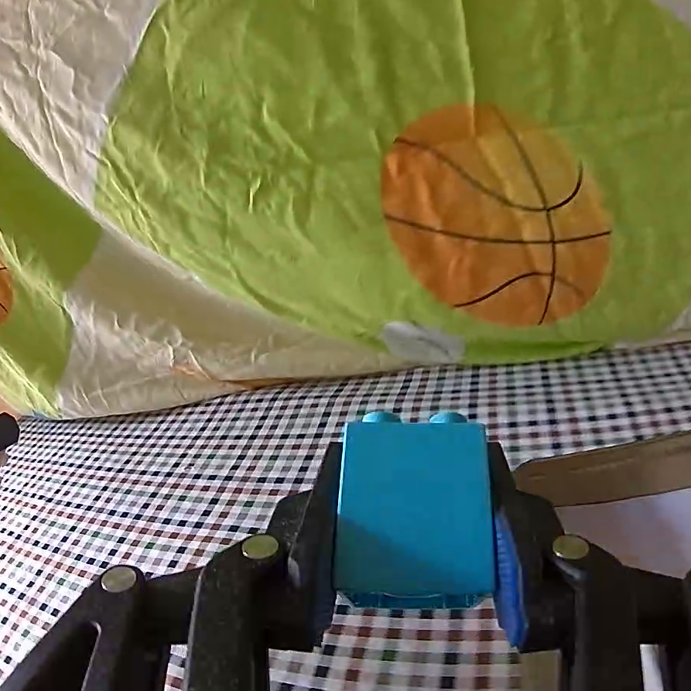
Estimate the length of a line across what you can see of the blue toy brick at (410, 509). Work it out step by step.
True size ≈ 3.3 cm
Edge pixels: (337, 509), (492, 509)
Size in pixels = 492 - 337 = 155 px
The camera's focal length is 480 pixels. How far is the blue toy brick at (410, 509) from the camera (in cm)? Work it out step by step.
Depth = focal length × true size / size in pixels = 480 × 3.3 / 155 = 10.2 cm
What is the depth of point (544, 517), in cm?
8.9
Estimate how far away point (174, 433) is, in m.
0.374
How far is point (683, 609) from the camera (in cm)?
6.1
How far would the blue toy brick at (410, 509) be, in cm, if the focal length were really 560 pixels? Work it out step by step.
Depth = focal length × true size / size in pixels = 560 × 3.3 / 155 = 11.9 cm
